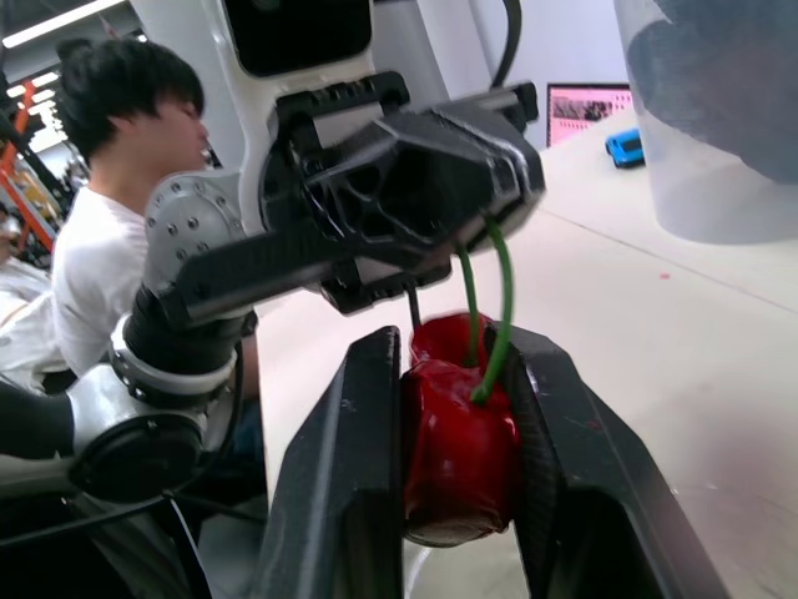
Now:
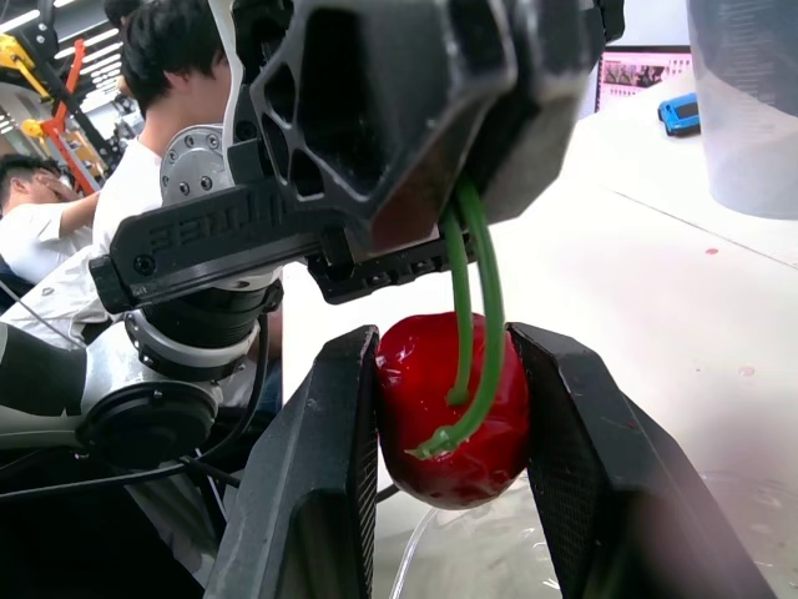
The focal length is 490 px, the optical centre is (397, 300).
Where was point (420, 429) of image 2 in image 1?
moved
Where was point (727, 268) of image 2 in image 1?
[679, 292]
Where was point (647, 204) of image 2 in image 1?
[603, 233]
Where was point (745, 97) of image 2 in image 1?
[681, 137]
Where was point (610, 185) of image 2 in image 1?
[567, 216]
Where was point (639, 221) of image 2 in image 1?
[596, 249]
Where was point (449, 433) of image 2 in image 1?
moved
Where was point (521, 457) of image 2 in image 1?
on the gripper
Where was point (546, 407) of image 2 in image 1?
on the gripper
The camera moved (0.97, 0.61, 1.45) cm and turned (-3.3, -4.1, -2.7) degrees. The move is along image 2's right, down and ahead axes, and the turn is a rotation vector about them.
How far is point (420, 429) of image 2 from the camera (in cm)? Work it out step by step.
Same point in image 1: it moved, so can't triangulate
Estimated depth: about 7.4 cm
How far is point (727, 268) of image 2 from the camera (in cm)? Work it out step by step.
Same point in image 1: (679, 292)
Lens distortion: small
With the camera's turn undone = (679, 292) rotated by (3.3, 4.1, 2.7) degrees = (729, 277)
Shift in y = 277 - 268 = 9 px, too small to triangulate
Estimated depth: about 36.6 cm
